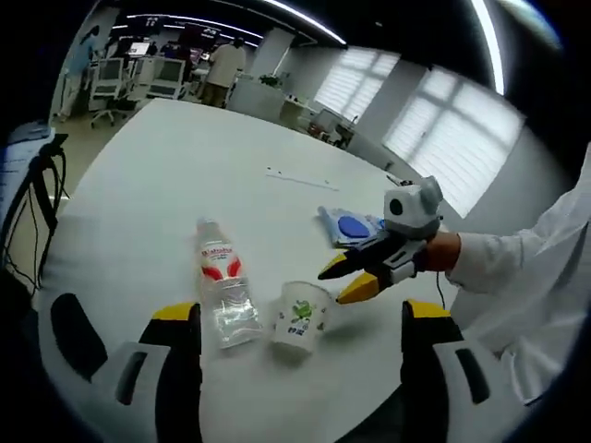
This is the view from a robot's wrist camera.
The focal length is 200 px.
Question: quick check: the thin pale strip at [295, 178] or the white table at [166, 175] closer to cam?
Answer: The white table.

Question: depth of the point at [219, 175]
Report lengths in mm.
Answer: Roughly 407 mm.

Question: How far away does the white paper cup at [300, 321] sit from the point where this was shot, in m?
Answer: Roughly 0.190 m.

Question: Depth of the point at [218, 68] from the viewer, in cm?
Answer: Roughly 175.3 cm.

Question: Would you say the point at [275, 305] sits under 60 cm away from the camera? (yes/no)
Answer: Yes.

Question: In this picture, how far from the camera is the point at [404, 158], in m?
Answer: Roughly 2.418 m.

